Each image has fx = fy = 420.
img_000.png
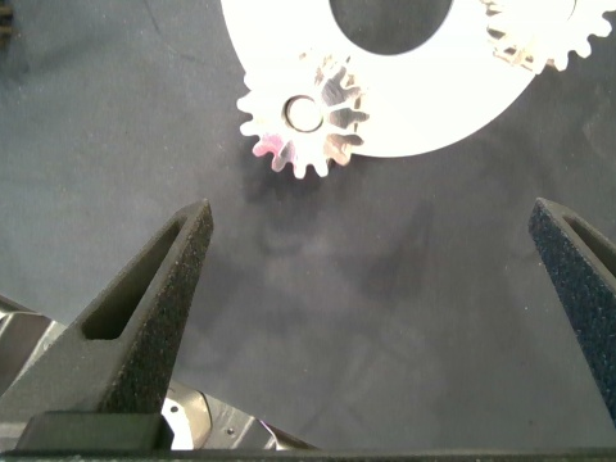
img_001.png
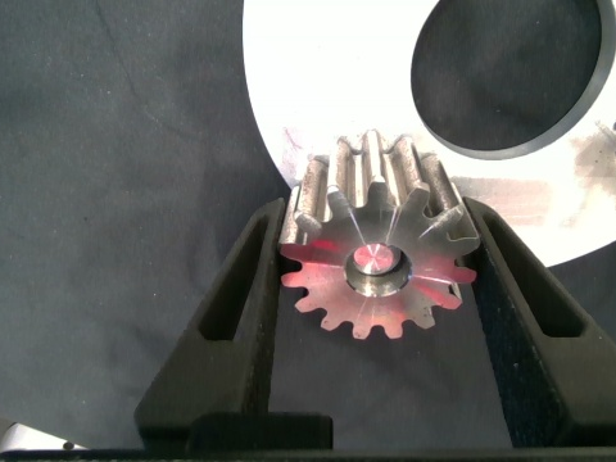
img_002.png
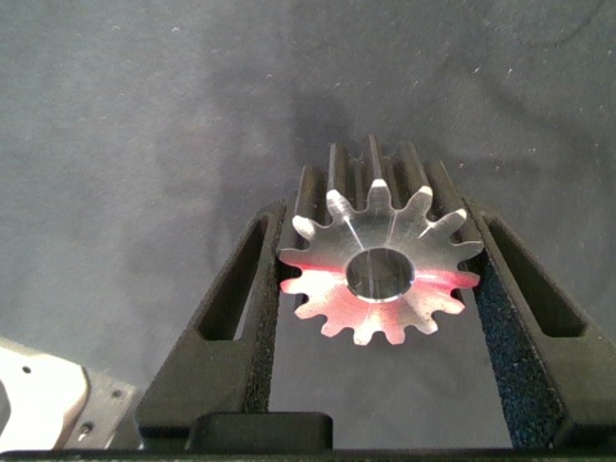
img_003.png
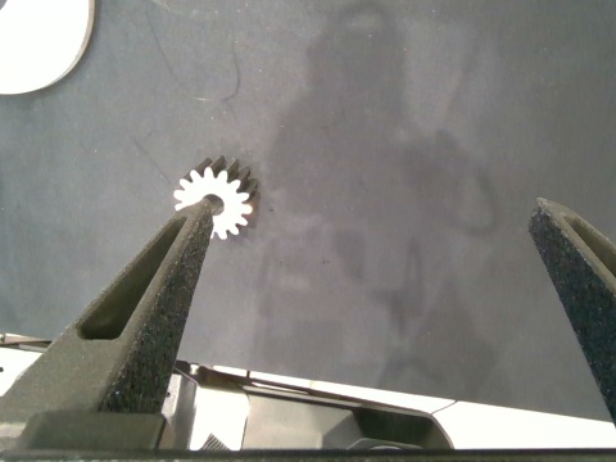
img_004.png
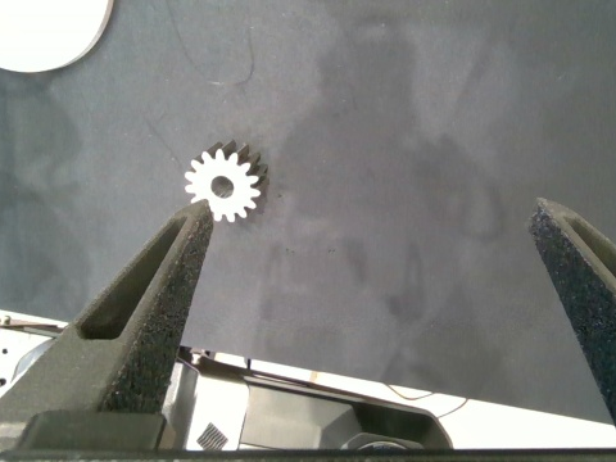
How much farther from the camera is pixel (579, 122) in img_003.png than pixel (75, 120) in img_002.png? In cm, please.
11.8
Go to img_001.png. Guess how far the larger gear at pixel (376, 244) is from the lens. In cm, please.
10.7
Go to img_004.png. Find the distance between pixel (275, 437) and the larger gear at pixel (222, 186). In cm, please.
29.7
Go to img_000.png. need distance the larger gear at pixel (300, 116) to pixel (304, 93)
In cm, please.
0.9
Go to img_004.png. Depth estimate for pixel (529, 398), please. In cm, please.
36.2
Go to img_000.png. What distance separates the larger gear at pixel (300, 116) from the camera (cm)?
15.9
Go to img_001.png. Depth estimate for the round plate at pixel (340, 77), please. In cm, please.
10.9
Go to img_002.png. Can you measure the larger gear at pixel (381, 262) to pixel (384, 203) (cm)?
2.1
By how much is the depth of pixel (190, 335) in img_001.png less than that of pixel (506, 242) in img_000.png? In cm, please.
13.4
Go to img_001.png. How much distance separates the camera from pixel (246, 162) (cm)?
13.4
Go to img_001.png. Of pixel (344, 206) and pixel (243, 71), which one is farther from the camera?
pixel (243, 71)
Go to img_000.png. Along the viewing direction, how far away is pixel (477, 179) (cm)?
20.0
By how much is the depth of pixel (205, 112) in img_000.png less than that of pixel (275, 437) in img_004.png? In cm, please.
24.3
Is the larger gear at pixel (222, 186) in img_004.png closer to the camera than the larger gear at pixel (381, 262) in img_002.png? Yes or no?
no
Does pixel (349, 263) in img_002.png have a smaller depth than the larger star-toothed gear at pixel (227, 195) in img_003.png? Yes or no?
yes
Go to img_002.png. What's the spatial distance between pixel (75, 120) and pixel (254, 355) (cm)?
11.4
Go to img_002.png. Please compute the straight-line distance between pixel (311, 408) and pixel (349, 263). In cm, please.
14.7
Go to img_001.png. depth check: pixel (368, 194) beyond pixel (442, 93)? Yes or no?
no
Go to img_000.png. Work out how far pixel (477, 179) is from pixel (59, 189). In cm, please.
22.4
